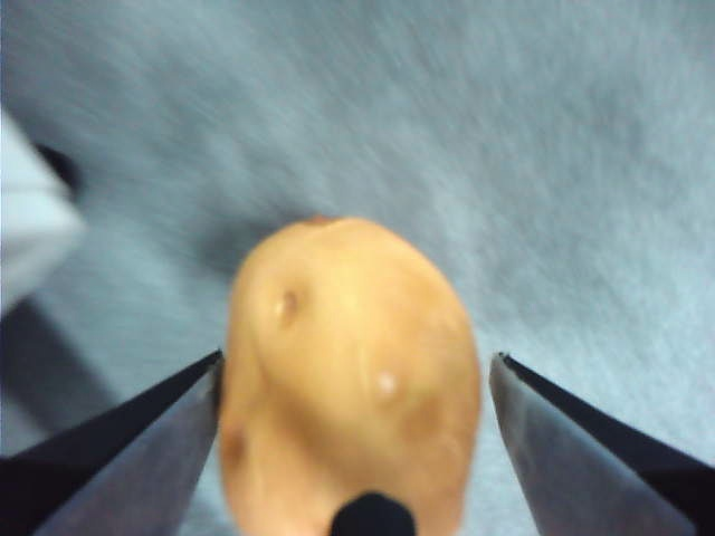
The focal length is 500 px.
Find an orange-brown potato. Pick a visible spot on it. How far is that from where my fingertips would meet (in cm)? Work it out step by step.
Where the fingertips would meet: pixel (366, 363), depth ≈ 13.4 cm
Orange-brown potato: pixel (351, 399), depth ≈ 9.4 cm
Ahead = object depth − fingertip depth = 9.4 − 13.4 = -4.0 cm
Right of the fingertips ≈ -0.3 cm
Down from the fingertips ≈ -0.1 cm
Total distance = √(ahead² + right² + down²) = √((-4.0)² + (-0.3)² + (-0.1)²) = 4.0 cm
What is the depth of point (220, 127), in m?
0.154
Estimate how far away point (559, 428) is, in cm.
10.1
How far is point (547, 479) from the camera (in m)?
0.105
